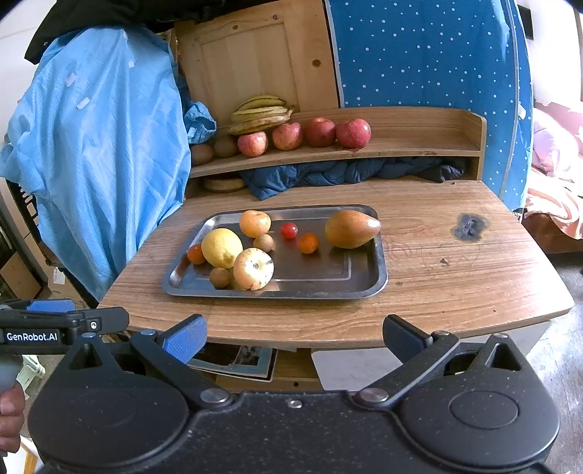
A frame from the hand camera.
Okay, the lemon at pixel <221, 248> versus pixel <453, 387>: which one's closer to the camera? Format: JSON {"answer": "pixel <453, 387>"}
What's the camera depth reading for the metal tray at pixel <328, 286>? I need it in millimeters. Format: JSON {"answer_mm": 323}
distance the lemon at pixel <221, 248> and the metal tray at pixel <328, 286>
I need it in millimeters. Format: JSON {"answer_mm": 144}
